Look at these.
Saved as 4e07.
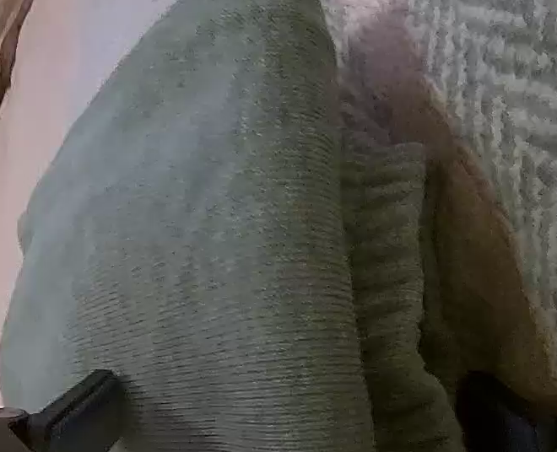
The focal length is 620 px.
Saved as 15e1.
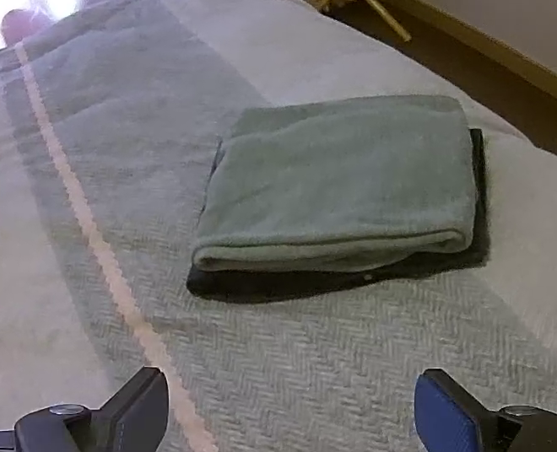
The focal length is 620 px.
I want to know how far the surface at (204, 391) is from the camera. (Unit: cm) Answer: I'd say 57.7 cm.
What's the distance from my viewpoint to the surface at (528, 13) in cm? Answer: Depth: 164.7 cm.
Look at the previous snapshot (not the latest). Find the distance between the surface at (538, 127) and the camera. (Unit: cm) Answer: That's 11.5 cm.
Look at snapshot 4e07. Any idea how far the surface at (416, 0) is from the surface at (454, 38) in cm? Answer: I get 1.8 cm.
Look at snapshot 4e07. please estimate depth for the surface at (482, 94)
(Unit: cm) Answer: Maybe 12.7 cm.
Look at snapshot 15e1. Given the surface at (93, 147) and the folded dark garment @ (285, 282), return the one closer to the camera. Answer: the folded dark garment @ (285, 282)
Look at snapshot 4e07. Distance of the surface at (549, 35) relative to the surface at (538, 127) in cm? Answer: Roughly 1.9 cm.
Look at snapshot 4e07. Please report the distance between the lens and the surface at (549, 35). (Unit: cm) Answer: The camera is 11.2 cm from the surface at (549, 35).
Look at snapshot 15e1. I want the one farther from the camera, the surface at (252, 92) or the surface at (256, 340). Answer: The surface at (252, 92) is deeper.
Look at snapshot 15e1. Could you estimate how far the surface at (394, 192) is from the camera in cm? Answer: Approximately 65.1 cm.
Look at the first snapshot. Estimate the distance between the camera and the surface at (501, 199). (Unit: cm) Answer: Roughly 12.2 cm from the viewpoint.
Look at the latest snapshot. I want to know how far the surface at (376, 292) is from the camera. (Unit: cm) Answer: 61.4 cm.
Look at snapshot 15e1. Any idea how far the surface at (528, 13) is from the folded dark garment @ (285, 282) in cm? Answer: Around 139.6 cm.
